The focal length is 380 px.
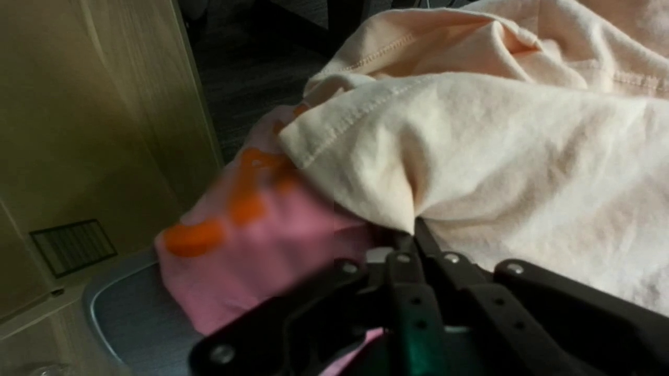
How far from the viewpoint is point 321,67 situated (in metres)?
1.247

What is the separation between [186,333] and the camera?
188 millimetres

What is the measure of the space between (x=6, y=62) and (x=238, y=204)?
0.318 metres

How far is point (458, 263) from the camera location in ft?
0.408

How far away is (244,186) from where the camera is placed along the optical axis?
186mm

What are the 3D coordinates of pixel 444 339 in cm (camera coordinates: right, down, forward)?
(2.4, 3.3, 8.4)

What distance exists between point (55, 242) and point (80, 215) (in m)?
0.044

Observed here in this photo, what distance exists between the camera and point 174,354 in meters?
0.193

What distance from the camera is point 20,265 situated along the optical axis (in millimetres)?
262

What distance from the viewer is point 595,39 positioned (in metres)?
0.164

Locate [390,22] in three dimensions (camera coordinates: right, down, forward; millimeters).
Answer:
(27, -83, 190)

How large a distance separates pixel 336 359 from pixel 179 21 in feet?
1.765

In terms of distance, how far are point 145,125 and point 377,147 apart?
471 mm

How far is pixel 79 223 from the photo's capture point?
32.1 centimetres

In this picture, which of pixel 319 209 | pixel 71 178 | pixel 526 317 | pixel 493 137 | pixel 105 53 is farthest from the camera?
pixel 105 53

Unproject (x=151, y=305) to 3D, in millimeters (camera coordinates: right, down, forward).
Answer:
(-88, 56, 183)

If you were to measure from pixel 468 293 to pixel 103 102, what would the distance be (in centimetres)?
49.7

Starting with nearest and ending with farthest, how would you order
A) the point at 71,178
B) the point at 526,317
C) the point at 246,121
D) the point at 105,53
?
the point at 526,317 < the point at 71,178 < the point at 105,53 < the point at 246,121

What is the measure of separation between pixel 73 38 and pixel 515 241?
549 mm

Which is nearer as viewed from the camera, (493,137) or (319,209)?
(493,137)

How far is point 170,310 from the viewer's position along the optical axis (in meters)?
0.184

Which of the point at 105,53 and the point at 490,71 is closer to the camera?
the point at 490,71

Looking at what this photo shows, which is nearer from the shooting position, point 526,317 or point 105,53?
point 526,317
